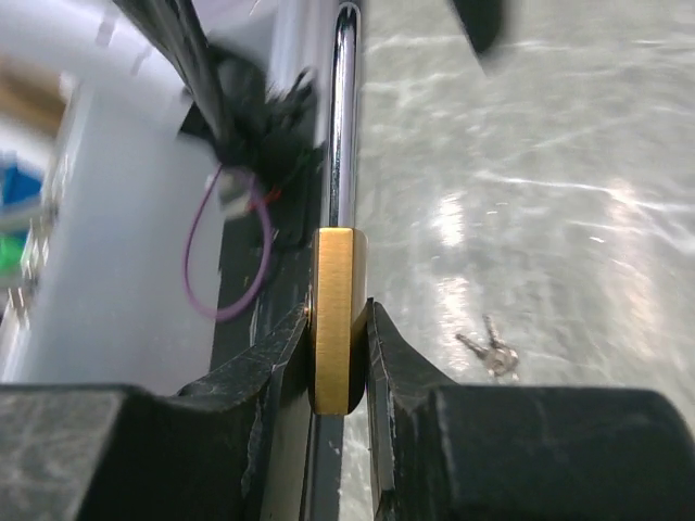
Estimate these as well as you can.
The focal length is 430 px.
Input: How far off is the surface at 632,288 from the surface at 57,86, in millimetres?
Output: 2452 millimetres
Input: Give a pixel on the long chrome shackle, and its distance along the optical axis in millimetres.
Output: 344,121, 109 millimetres
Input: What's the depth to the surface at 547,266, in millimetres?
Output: 323 millimetres
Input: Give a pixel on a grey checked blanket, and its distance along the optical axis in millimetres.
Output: Grey checked blanket not visible
